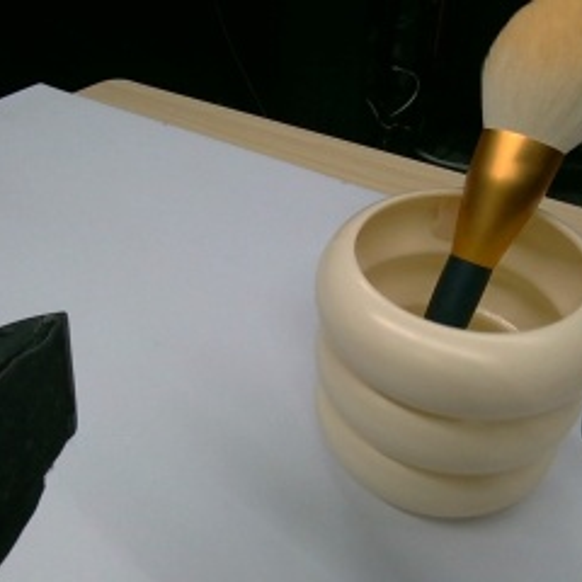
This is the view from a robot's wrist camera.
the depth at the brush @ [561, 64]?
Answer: 16.7cm
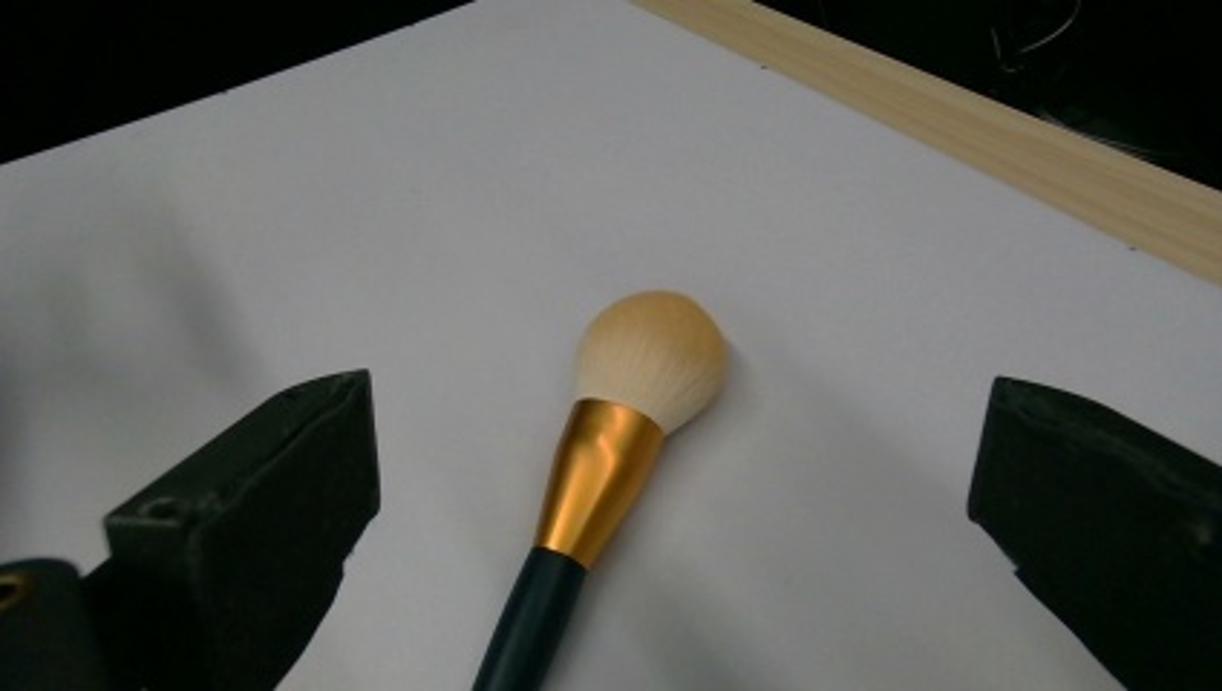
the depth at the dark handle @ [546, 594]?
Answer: 16.1cm
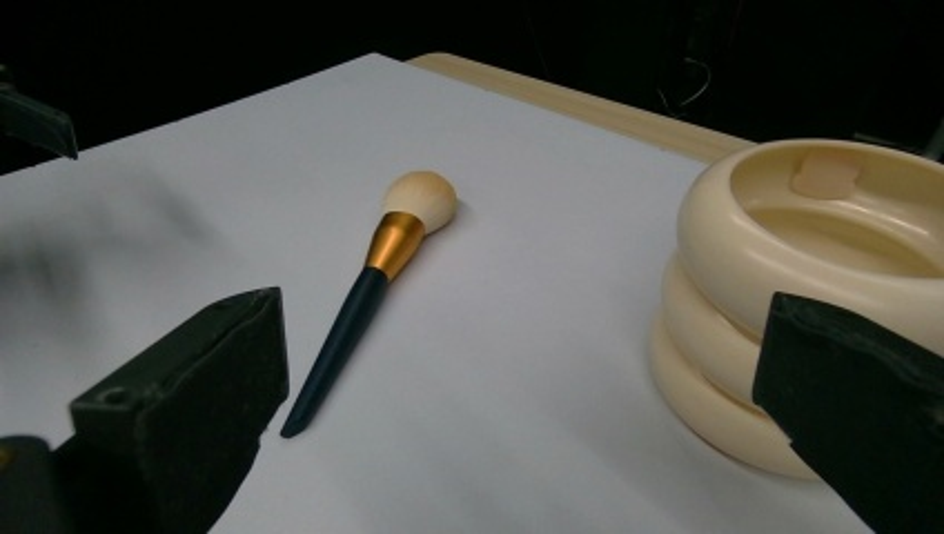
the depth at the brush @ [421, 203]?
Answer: 30.4cm
